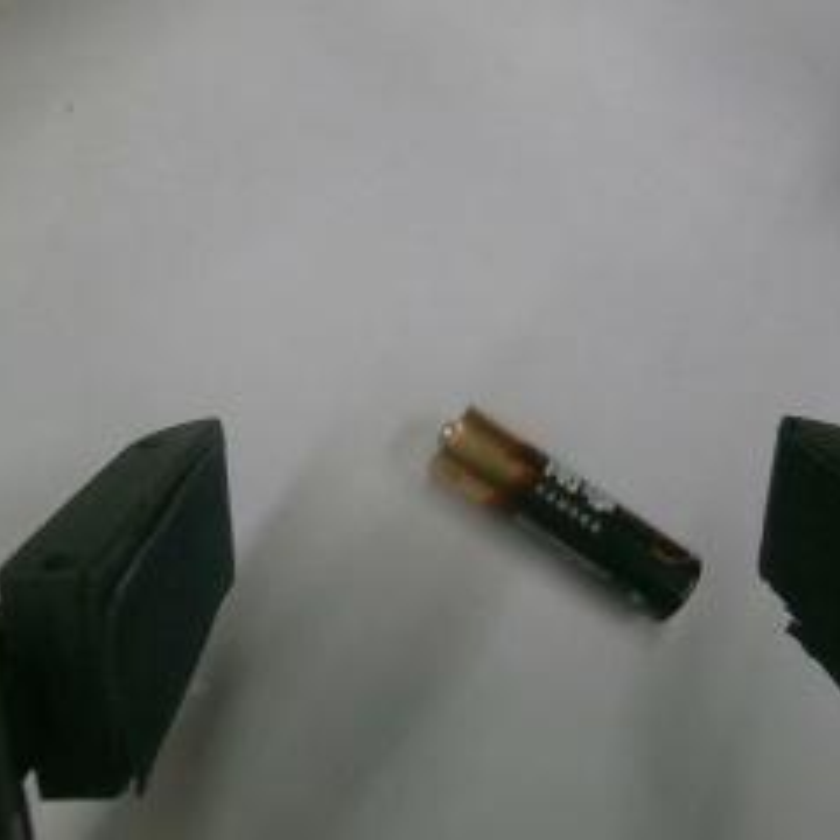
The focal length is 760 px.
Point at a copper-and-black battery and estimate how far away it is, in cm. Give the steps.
Location: (509, 477)
Opposite edges: (442, 432), (688, 594)
Size in pixels = sqrt((688 - 442)**2 + (594 - 432)**2) = 295 px
Actual size ~ 4.9 cm
Distance = focal length * actual size / size in pixels = 760 * 4.9 / 295 = 12.6 cm
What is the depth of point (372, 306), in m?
0.150
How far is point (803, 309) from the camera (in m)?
0.177
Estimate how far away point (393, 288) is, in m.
0.153
